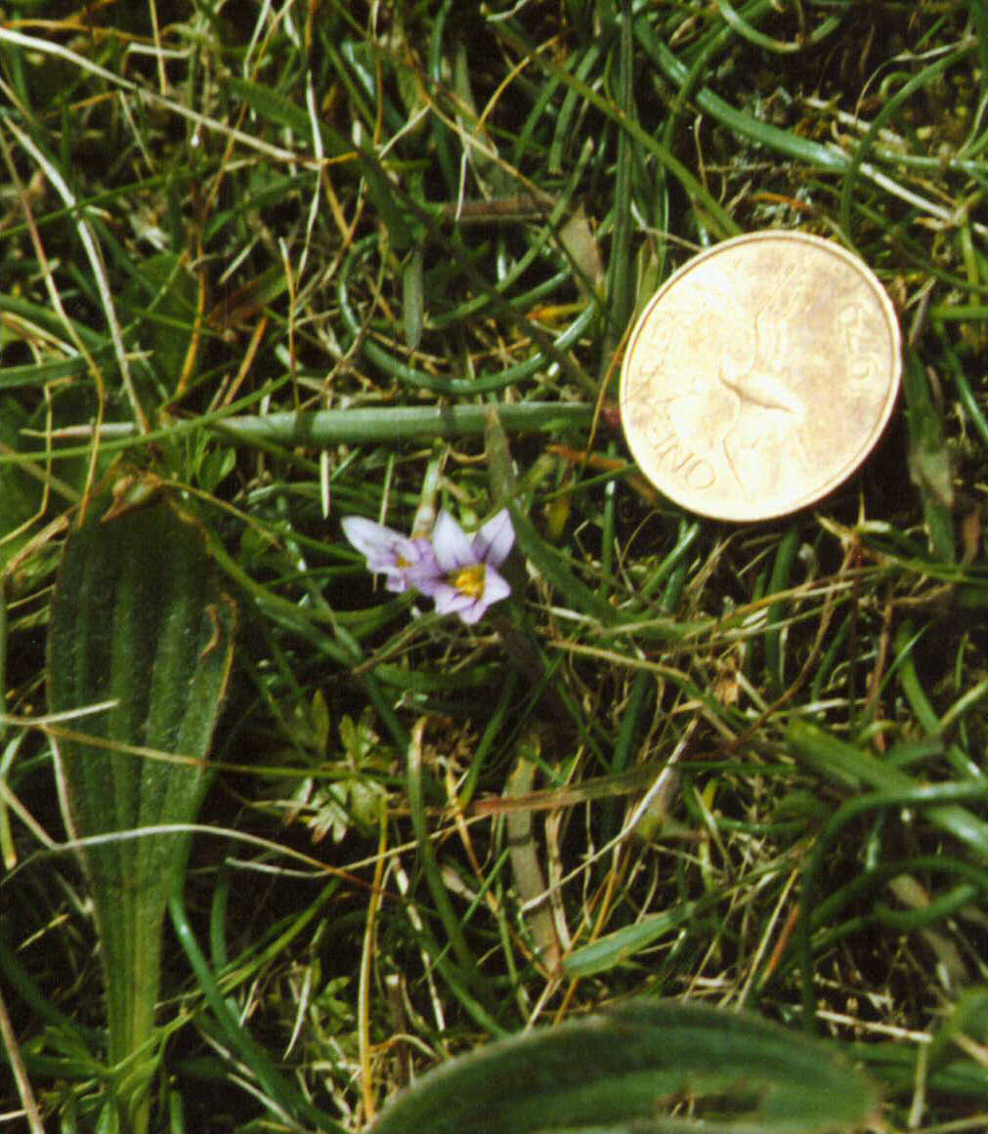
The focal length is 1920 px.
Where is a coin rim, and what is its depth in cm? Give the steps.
Pixel: (866, 441)
Endpoints: (709, 517), (830, 240)
Span in the image = √((830 - 709)² + (517 - 240)²) = 302 px
Physical span ≈ 2.0 cm
Depth = focal length · physical span / span in the image = 1920 · 2.0 / 302 = 12.7 cm
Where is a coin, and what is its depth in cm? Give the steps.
Pixel: (759, 377)
Endpoints: (665, 494), (854, 256)
Span in the image = √((854 - 665)² + (494 - 256)²) = 304 px
Physical span ≈ 2.1 cm
Depth = focal length · physical span / span in the image = 1920 · 2.1 / 304 = 13.3 cm
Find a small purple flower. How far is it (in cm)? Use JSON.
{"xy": [468, 566], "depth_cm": 12.7}
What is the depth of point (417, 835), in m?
0.13
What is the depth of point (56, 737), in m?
0.13
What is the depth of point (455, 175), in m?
0.14
